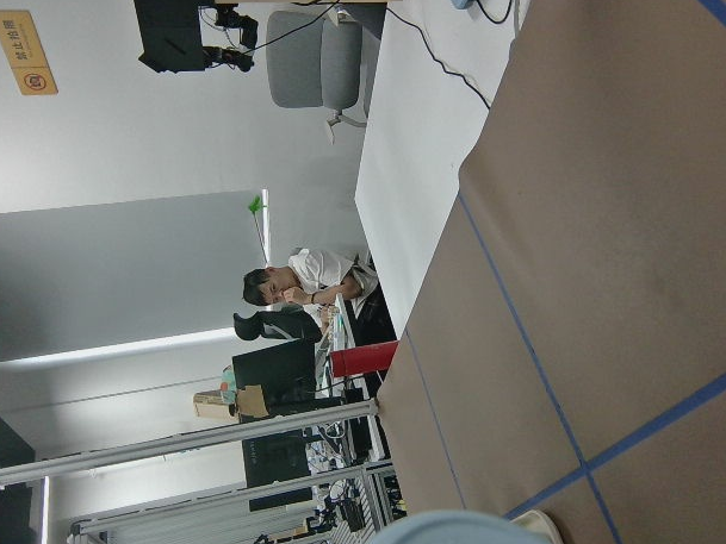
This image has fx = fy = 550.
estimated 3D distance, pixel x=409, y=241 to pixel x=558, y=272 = 30.5 in
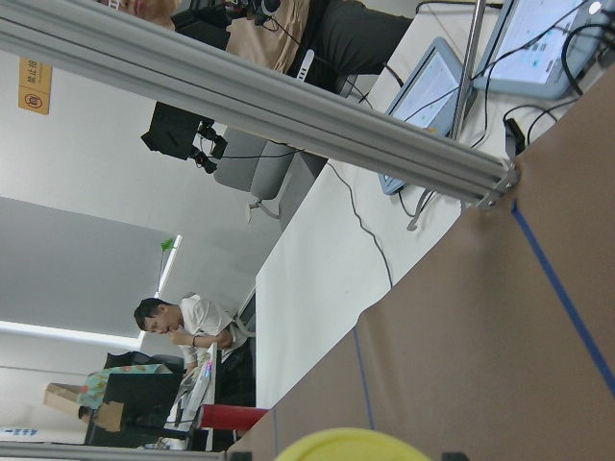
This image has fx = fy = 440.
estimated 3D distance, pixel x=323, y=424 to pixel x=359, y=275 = 14.3 in
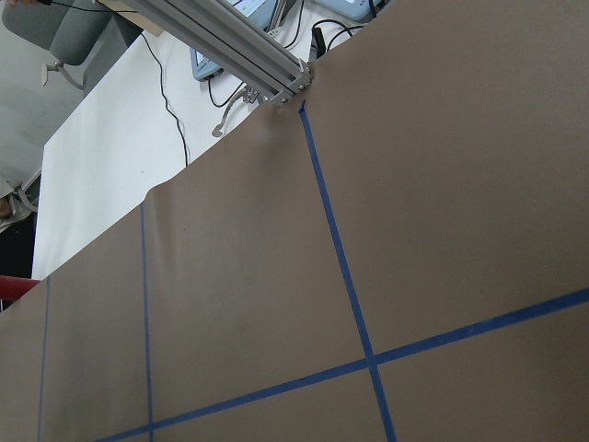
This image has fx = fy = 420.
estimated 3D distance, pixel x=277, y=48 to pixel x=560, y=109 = 12.9 in
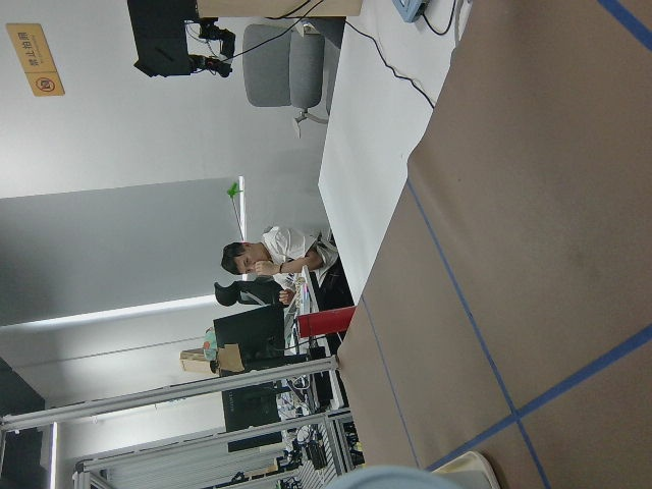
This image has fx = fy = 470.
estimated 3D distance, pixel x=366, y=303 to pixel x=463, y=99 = 23.3 in
